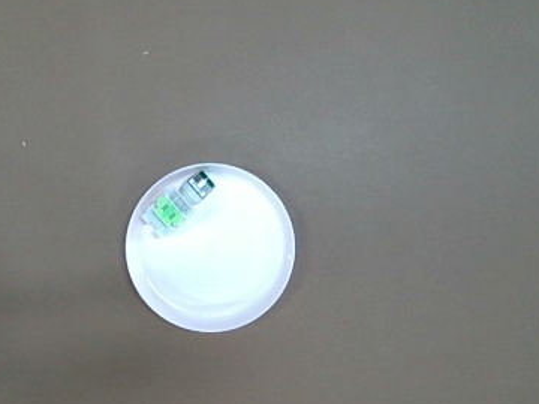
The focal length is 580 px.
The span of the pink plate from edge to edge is 18.7 cm.
